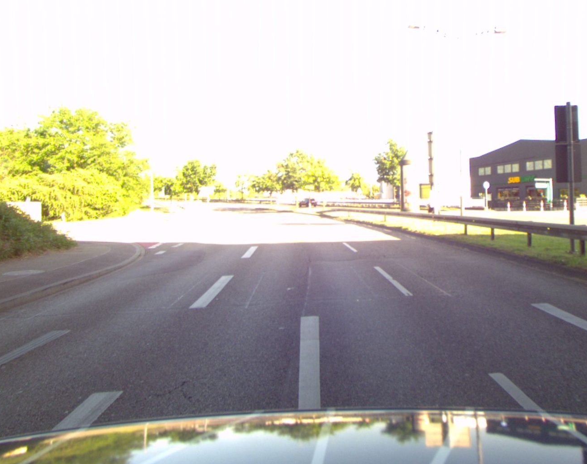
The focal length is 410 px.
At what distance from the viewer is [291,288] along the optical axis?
26.8ft

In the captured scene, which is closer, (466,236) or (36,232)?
(466,236)

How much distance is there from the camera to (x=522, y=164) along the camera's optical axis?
46216 mm

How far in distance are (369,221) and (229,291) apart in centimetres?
2055

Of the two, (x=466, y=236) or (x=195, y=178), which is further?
(x=195, y=178)

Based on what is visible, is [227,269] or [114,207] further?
[114,207]

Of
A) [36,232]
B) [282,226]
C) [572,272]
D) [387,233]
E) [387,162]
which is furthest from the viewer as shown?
[387,162]

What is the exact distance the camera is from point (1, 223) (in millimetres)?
14204

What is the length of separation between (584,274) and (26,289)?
10.7 m

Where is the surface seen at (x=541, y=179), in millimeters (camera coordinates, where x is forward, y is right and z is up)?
(38716, 25046, 5258)

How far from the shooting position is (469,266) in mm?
9518

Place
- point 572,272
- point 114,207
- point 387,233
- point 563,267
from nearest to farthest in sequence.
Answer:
point 572,272 → point 563,267 → point 387,233 → point 114,207

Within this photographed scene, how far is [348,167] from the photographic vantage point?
66249mm

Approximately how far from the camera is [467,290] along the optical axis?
7.10m

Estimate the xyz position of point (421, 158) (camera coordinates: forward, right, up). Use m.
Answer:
(23.12, 7.61, 4.28)

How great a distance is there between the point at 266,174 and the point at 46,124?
32245mm

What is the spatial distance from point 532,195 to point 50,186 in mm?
56719

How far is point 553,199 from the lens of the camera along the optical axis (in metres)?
39.4

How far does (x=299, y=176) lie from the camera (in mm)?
59246

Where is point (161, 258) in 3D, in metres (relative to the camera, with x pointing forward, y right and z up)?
(14.44, -4.35, -0.85)

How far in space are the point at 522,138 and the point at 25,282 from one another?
50.8 m

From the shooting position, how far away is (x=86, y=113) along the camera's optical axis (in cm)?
5555

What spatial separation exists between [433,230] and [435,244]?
11.6ft
